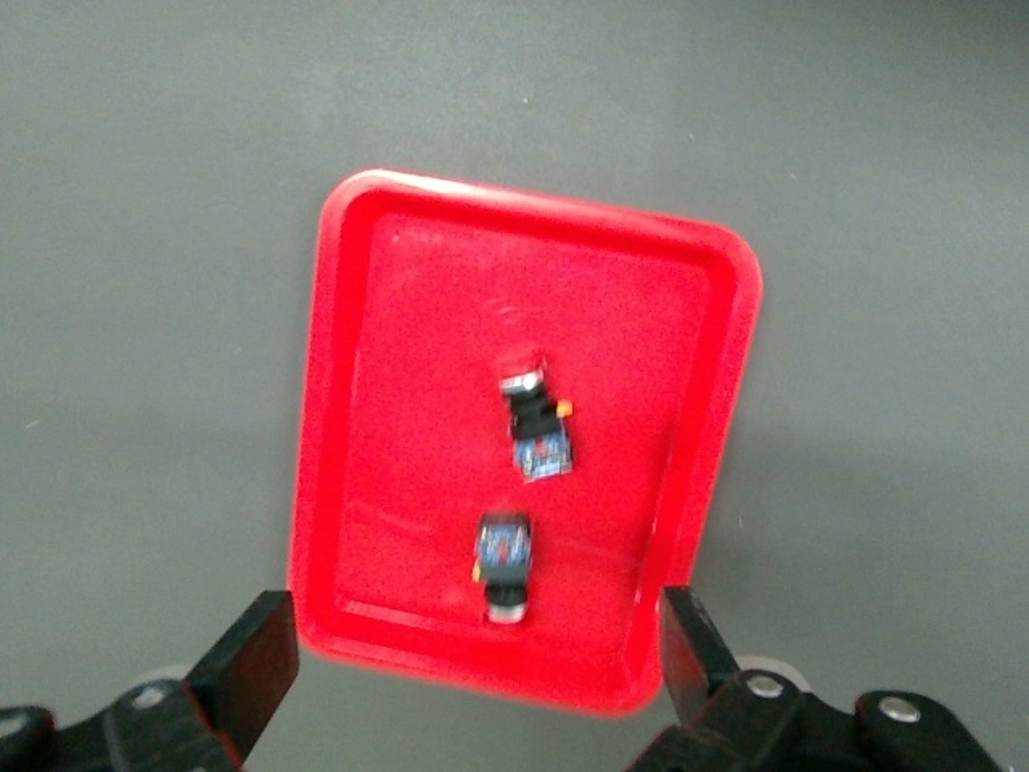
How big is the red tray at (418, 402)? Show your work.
Real span ~ 33.2 cm
Edge pixels: (470, 689), (551, 197)
Apparent span = sqrt((551 - 470)**2 + (689 - 197)**2) = 499 px
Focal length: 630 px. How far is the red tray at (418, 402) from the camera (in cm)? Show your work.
Distance from the camera = focal length * real span / apparent span = 630 * 33.2 / 499 = 41.9 cm
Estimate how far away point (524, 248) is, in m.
0.395
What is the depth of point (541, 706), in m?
0.463
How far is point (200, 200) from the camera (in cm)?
40.7
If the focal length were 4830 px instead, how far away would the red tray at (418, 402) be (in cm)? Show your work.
Distance from the camera = focal length * real span / apparent span = 4830 * 33.2 / 499 = 321.4 cm
